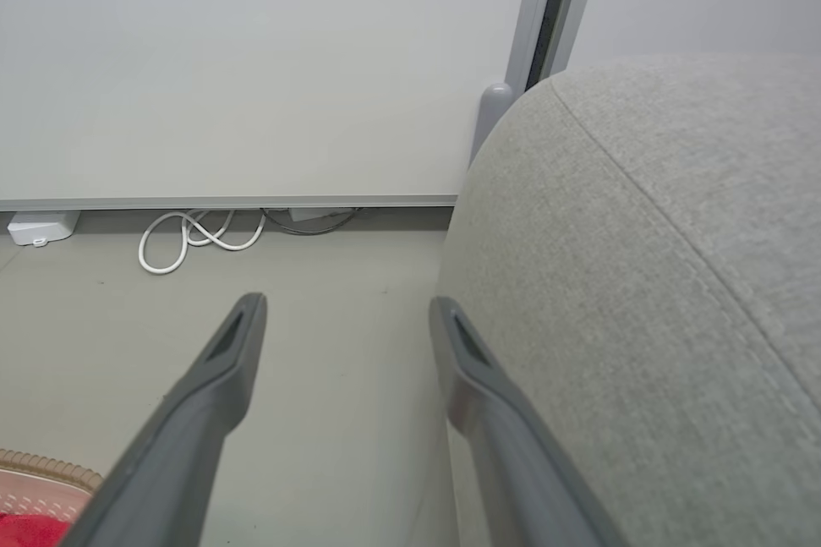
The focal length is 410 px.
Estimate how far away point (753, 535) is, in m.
0.083
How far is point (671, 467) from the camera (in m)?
0.104
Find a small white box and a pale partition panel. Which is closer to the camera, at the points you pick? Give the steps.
Small white box: at (39, 229), depth: about 67.7 cm
Pale partition panel: at (151, 95), depth: about 53.2 cm
Depths: 53.2 < 67.7
Answer: pale partition panel
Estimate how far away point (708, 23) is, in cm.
45.9
